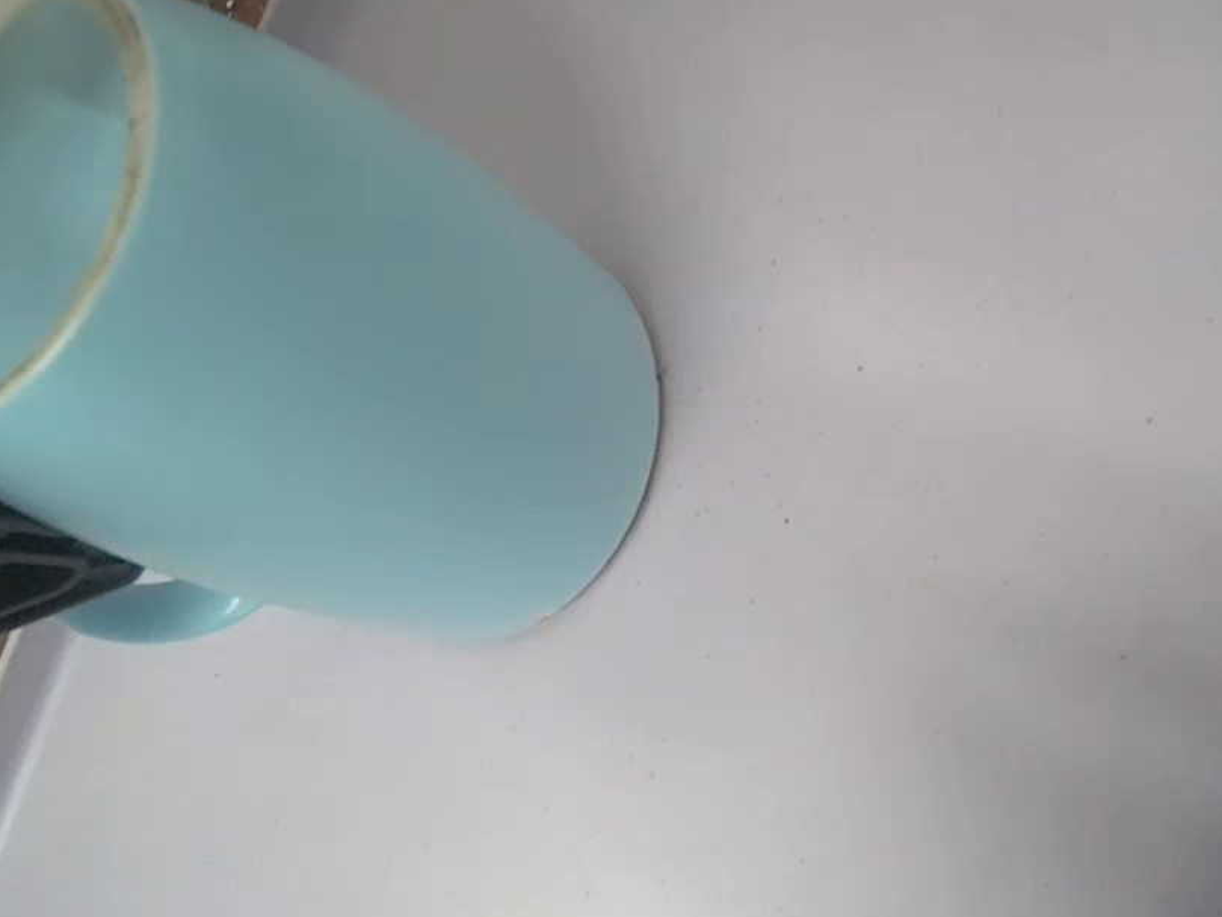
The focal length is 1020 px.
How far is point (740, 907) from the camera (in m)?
0.179
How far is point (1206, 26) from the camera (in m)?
0.177
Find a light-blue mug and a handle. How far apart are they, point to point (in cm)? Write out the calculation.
Light-blue mug: at (201, 313), depth ≈ 12.7 cm
Handle: at (141, 609), depth ≈ 20.4 cm
Gap in the image plane ≈ 6.7 cm
Depth gap = 20.4 - 12.7 = 7.7 cm
Total distance = √(gap in the image plane² + depth gap²) = √(6.7² + 7.7²) = 10.2 cm
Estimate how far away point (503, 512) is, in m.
0.174
